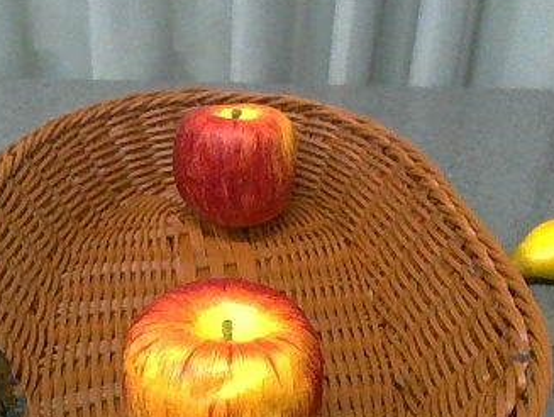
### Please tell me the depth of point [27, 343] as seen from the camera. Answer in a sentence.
Measured from the camera, point [27, 343] is 29.5 cm away.

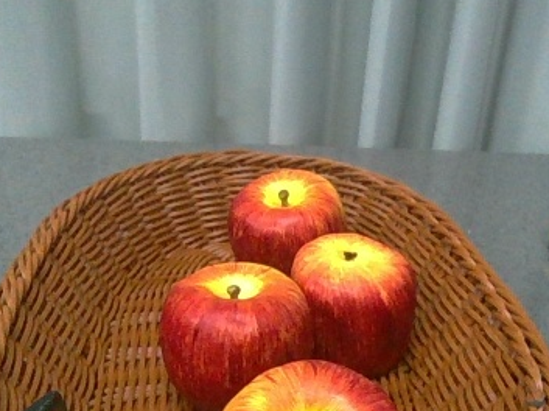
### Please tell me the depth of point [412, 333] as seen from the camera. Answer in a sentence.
Measured from the camera, point [412, 333] is 33.2 cm away.

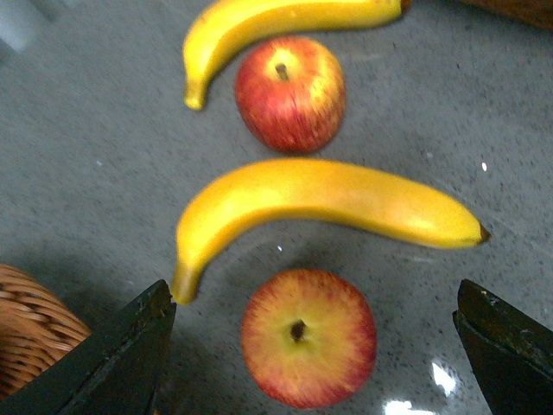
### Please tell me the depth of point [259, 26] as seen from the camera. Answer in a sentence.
Measured from the camera, point [259, 26] is 28.2 cm away.

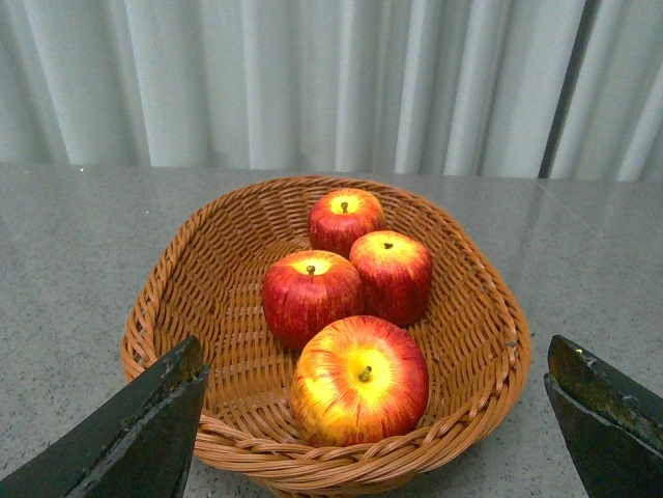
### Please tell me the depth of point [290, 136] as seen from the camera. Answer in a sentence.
Measured from the camera, point [290, 136] is 67.3 cm away.

